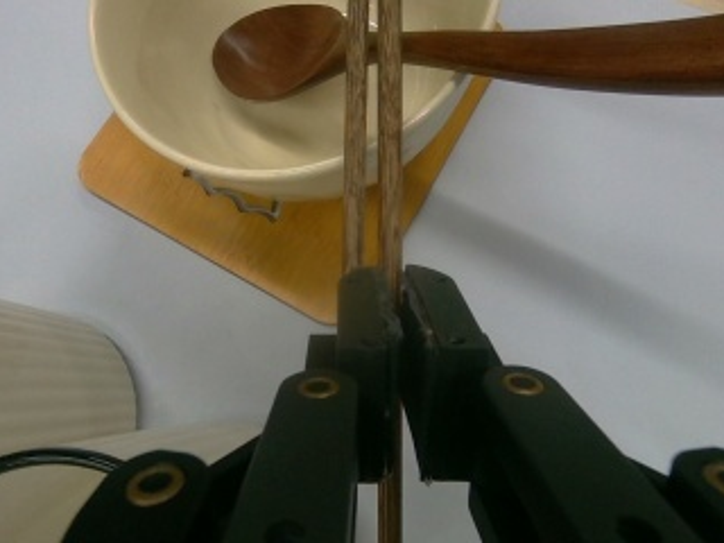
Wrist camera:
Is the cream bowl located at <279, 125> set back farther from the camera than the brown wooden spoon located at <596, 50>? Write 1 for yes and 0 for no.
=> 1
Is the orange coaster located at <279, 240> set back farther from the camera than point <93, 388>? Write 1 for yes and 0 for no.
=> 1
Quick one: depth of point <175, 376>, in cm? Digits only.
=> 18.8
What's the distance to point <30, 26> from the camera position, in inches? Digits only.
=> 9.2
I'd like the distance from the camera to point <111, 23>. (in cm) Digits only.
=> 14.8
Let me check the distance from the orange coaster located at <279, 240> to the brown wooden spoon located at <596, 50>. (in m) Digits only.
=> 0.126
